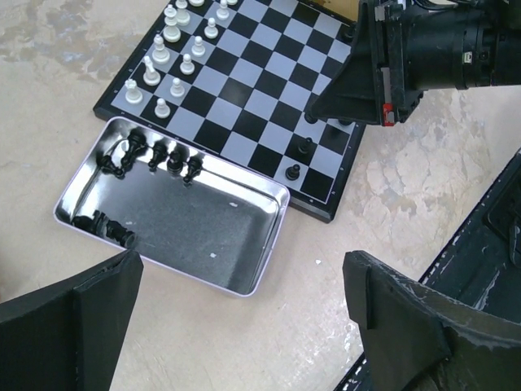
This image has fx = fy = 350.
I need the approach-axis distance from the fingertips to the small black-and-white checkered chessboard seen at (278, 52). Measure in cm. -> 34.6 cm
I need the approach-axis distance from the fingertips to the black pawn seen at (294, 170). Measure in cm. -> 19.0 cm
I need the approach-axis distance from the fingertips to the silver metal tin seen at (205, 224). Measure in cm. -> 14.6 cm
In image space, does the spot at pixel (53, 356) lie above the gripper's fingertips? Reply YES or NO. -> NO
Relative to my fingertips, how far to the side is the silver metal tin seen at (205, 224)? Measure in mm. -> 54 mm left
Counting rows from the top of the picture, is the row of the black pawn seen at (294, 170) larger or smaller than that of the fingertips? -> Smaller
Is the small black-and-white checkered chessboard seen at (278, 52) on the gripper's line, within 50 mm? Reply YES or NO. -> NO
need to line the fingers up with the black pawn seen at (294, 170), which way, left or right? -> Right
